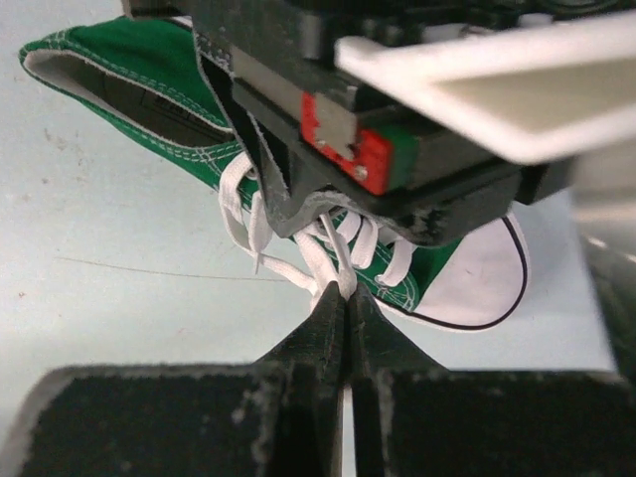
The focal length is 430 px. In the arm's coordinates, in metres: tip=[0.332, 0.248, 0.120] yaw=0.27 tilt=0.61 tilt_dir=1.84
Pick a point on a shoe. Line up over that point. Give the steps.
Shoe: pixel (117, 64)
Spot straight below the gripper: (348, 218)
Offset right in the picture: about -0.095 m
Offset up in the picture: about 0.080 m
Picture right, in the arm's axes = (cos(yaw), sin(yaw)) = (cos(0.27), sin(0.27)) = (0.964, 0.267)
Picture up, in the arm's axes = (-sin(yaw), cos(yaw)) = (-0.267, 0.964)
Move = offset right * picture right + offset up * picture up = -0.095 * (0.964, 0.267) + 0.080 * (-0.267, 0.964) = (-0.113, 0.052) m
Target = tip + move = (0.332, 0.248) + (-0.113, 0.052) = (0.219, 0.300) m
Length of the move = sqrt((-0.113)^2 + 0.052^2) = 0.124 m
Lined up already (within 0.02 m)? 0.124 >= 0.02, so no
